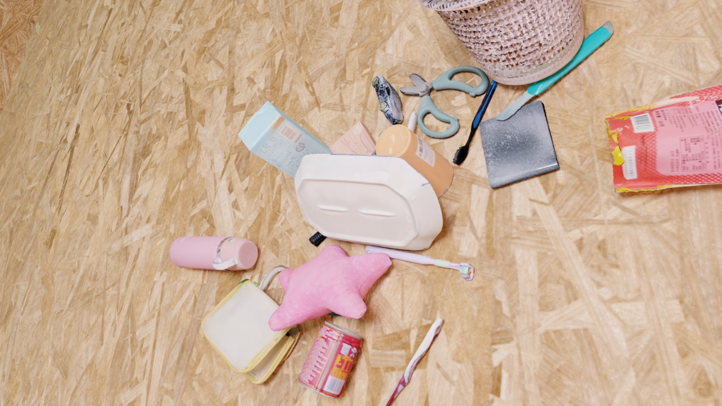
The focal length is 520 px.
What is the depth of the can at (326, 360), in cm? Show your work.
Endpoints: (344, 328), (317, 393)
True span ≈ 10.2 cm
Apparent span = √((344 − 317)² + (393 − 328)²) = 70 px
Depth = focal length × true span / apparent span = 520 × 10.2 / 70 = 75.8 cm
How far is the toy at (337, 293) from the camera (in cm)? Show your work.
Endpoints: (278, 279), (391, 262)
True span ≈ 17.6 cm
Apparent span = √((391 − 278)² + (279 − 262)²) = 114 px
Depth = focal length × true span / apparent span = 520 × 17.6 / 114 = 80.3 cm
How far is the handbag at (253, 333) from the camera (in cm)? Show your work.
Endpoints: (208, 342), (286, 267)
True span ≈ 18.3 cm
Apparent span = √((286 − 208)² + (342 − 267)²) = 108 px
Depth = focal length × true span / apparent span = 520 × 18.3 / 108 = 88.1 cm
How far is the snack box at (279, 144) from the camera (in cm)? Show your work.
Endpoints: (264, 103), (330, 153)
True span ≈ 13.9 cm
Apparent span = √((330 − 264)² + (153 − 103)²) = 83 px
Depth = focal length × true span / apparent span = 520 × 13.9 / 83 = 87.1 cm
